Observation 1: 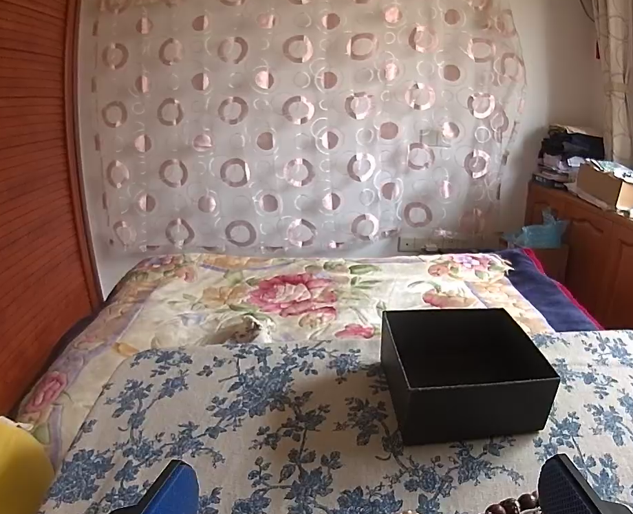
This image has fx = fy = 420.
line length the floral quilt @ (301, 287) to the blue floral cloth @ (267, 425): 0.99 m.
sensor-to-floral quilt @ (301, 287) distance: 1.32 m.
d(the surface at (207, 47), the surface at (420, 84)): 1.08 m.
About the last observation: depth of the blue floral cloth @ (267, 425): 0.33 m.
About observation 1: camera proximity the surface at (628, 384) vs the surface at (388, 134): The surface at (628, 384).
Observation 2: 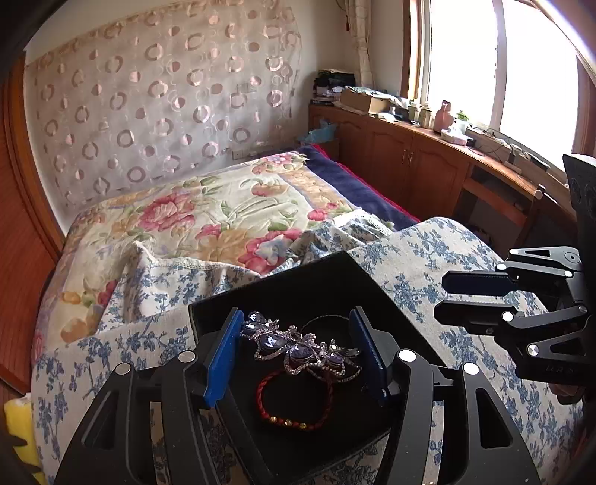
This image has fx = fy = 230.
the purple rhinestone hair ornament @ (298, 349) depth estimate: 0.09 m.
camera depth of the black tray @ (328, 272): 0.18 m.
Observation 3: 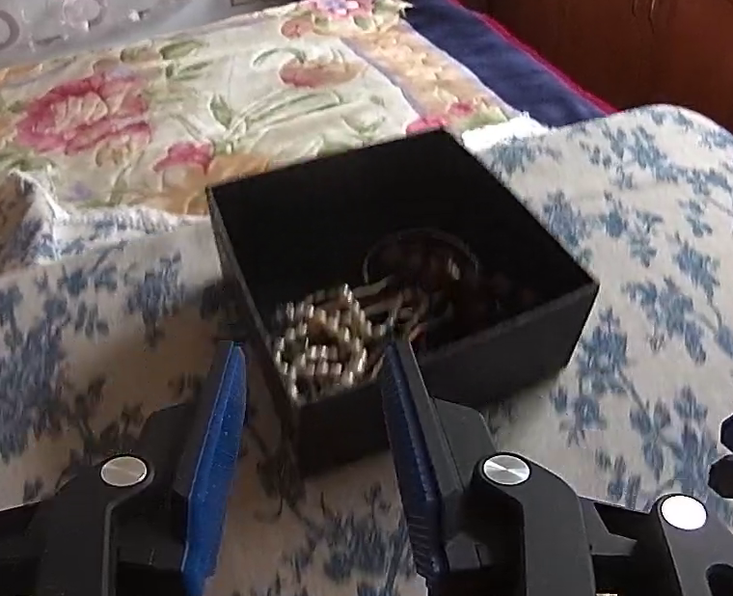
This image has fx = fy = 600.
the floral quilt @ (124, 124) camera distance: 0.94 m.
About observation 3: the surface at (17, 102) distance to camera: 1.01 m.
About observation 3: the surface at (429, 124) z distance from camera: 0.92 m.
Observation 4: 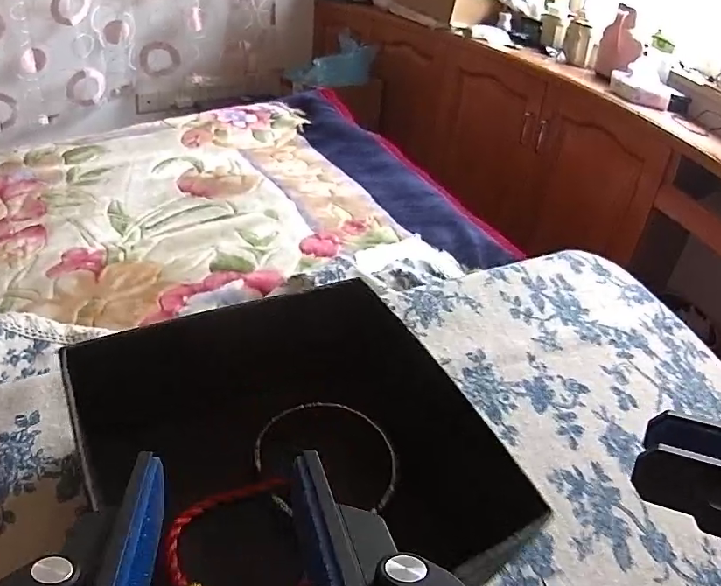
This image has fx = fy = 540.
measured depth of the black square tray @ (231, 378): 0.21 m.
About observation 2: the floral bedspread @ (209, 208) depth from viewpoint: 0.86 m.
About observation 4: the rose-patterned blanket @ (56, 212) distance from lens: 0.86 m.
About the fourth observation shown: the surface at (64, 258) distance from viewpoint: 0.74 m.
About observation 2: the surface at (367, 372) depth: 0.08 m.
